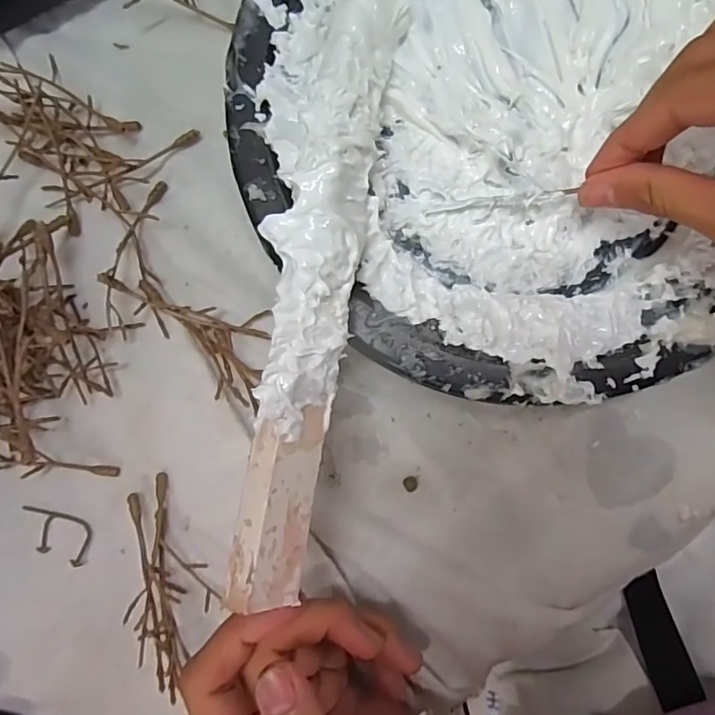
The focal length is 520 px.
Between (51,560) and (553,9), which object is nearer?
(553,9)

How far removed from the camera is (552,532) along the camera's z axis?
0.855 ft

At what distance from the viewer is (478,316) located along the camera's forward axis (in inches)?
8.58

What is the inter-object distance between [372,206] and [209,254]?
9.8 cm

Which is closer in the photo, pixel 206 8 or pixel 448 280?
pixel 448 280

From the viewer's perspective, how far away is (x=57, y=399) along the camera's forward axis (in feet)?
0.94

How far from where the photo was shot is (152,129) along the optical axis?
275 mm

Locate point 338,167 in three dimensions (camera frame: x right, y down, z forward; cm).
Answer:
(-0.7, -7.5, 19.9)

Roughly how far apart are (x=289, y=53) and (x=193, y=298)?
0.424ft

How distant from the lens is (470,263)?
23.5cm

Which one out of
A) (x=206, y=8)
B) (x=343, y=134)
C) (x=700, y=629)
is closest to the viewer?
(x=343, y=134)

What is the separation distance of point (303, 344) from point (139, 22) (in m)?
0.22

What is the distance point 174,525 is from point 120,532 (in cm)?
2.8

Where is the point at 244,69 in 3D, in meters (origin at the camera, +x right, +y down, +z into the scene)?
(-0.050, -0.132, 0.231)

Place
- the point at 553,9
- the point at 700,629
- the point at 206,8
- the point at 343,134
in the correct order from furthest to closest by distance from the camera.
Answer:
the point at 700,629
the point at 206,8
the point at 553,9
the point at 343,134

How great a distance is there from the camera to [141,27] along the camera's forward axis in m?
0.28

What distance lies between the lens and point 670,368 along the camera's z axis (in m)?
0.21

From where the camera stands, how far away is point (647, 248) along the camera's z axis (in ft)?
0.74

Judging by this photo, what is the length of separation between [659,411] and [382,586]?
0.529 feet

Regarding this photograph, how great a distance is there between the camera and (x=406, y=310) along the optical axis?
22.2cm

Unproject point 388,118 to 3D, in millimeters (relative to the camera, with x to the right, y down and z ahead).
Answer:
(15, -113, 235)

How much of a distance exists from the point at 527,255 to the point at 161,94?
0.21 m

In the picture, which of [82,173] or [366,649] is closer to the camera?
[366,649]
